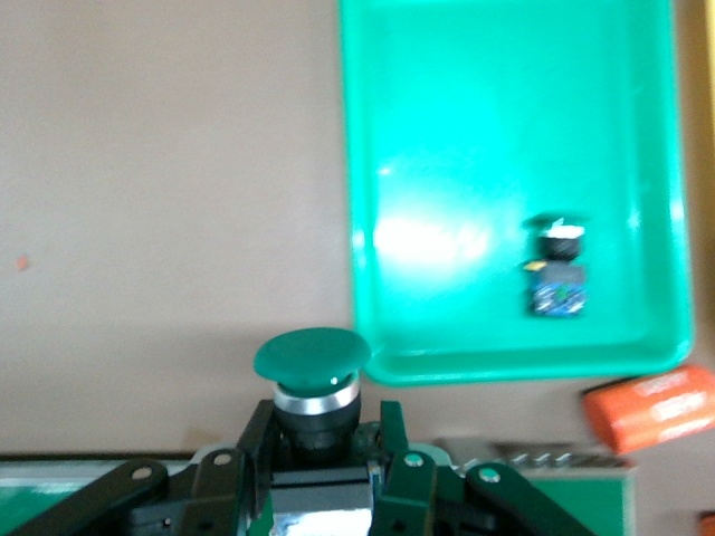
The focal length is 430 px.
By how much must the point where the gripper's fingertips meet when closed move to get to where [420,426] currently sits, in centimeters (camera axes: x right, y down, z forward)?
(5.9, 6.4, 17.8)

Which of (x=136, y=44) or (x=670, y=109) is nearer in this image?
(x=670, y=109)

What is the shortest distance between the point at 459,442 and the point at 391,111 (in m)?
0.266

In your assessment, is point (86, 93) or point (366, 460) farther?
point (86, 93)

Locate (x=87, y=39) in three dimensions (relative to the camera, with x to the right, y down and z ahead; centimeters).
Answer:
(-22.4, -18.9, 35.1)

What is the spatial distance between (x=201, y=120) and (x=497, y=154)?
0.241 meters

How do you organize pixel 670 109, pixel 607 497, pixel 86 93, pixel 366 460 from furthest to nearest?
pixel 86 93 > pixel 670 109 > pixel 607 497 > pixel 366 460

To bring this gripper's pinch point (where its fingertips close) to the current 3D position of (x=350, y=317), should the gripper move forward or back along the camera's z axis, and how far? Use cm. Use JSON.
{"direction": "forward", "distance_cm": 18.0}

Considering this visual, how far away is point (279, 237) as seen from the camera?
1.135ft

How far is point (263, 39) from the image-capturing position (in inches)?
13.78

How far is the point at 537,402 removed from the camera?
0.342 meters

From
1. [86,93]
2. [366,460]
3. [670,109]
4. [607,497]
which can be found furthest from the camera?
[86,93]

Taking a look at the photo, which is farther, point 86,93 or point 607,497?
point 86,93

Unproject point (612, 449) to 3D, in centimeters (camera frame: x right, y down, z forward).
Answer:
(18.8, 13.4, 31.8)

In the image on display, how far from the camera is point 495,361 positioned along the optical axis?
12.97 inches

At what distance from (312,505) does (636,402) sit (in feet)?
0.918

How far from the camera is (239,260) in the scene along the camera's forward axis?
1.135 ft

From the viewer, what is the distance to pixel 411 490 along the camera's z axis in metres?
0.103

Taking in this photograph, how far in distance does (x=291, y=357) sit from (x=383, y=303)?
0.201 meters

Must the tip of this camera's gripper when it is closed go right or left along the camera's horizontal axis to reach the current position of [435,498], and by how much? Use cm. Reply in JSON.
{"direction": "right", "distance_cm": 2.9}

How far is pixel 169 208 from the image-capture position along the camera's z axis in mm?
347

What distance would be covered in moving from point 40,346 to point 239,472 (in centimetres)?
32.5

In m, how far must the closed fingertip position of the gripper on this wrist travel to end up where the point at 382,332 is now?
0.179

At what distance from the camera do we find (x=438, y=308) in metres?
0.343

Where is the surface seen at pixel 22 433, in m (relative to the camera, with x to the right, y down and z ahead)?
(-0.270, 0.131, 0.343)

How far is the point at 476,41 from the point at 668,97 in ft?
0.497

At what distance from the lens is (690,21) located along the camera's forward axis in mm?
348
